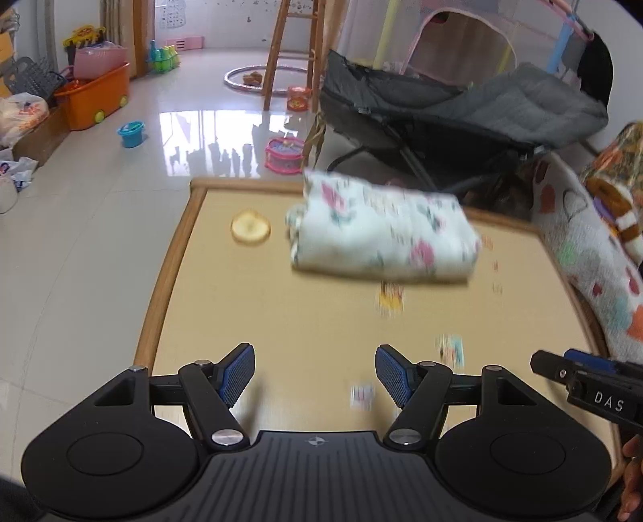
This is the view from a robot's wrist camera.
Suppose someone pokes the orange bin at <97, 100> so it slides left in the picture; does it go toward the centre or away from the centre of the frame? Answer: away from the centre
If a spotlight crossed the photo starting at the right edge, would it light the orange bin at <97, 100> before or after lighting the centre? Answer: after
